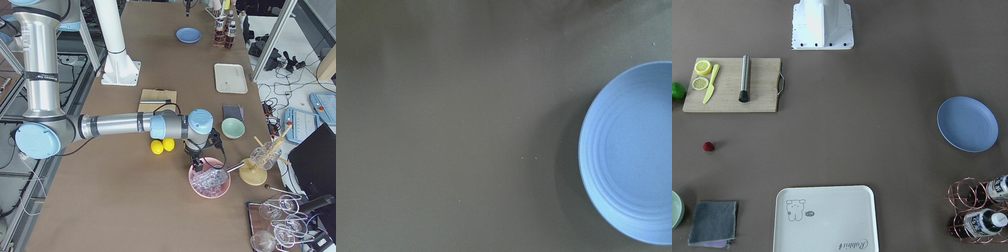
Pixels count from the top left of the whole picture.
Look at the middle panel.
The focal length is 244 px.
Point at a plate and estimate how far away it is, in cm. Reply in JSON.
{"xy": [630, 158], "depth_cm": 32.7}
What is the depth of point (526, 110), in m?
0.319
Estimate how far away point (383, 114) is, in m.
0.307
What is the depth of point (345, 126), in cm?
30.4
